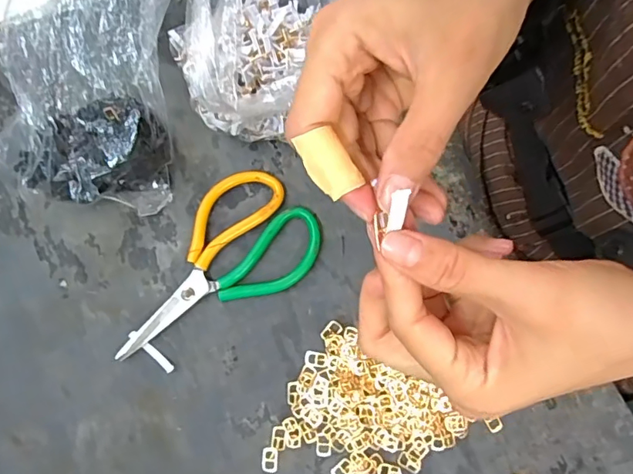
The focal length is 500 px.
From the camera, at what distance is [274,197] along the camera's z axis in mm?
431

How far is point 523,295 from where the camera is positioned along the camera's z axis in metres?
0.18

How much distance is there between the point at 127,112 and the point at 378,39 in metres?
0.25

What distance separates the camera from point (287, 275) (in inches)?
16.66

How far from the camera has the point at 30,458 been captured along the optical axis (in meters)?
0.39

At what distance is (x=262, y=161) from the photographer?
0.45 m

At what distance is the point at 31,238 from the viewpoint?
42.6cm

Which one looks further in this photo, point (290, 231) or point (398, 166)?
point (290, 231)

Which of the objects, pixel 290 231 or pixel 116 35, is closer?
pixel 116 35

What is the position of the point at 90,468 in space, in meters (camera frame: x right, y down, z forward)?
(-0.183, 0.187, 0.392)

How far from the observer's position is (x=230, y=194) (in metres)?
0.44

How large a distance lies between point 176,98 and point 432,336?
0.35 meters

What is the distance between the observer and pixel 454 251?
18.7 centimetres

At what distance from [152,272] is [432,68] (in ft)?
1.04

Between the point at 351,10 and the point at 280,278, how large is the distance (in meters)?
0.27

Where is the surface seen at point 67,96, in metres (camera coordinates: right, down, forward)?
(-0.189, -0.106, 0.367)

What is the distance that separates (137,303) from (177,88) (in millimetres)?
198

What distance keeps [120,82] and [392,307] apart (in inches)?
11.31

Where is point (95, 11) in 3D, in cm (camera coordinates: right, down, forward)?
(-16.2, -16.5, 35.5)

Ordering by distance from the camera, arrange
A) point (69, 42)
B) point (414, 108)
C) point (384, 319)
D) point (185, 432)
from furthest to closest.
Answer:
point (185, 432) > point (69, 42) > point (384, 319) > point (414, 108)

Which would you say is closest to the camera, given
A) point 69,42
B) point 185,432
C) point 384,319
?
point 384,319

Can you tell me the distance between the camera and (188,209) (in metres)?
0.44

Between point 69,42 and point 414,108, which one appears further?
point 69,42
